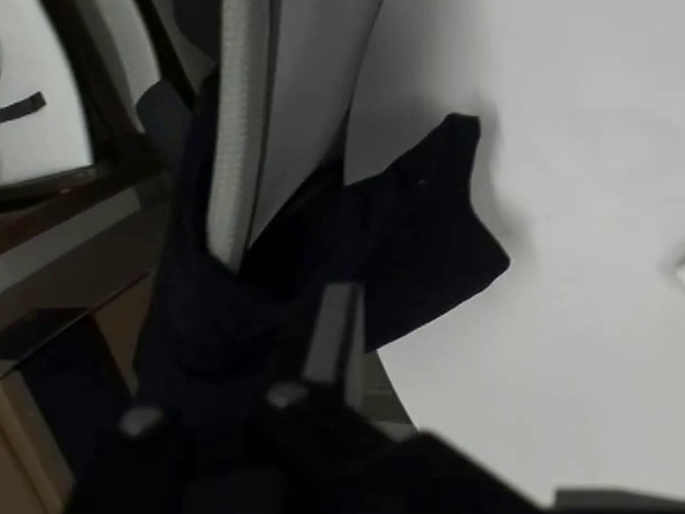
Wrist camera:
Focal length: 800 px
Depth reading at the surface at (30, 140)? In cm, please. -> 116.6
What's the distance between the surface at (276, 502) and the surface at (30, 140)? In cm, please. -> 114.6
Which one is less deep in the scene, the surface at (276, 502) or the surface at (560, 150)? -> surface at (276, 502)
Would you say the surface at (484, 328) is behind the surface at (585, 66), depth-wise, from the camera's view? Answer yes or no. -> yes
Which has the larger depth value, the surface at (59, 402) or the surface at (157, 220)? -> surface at (157, 220)
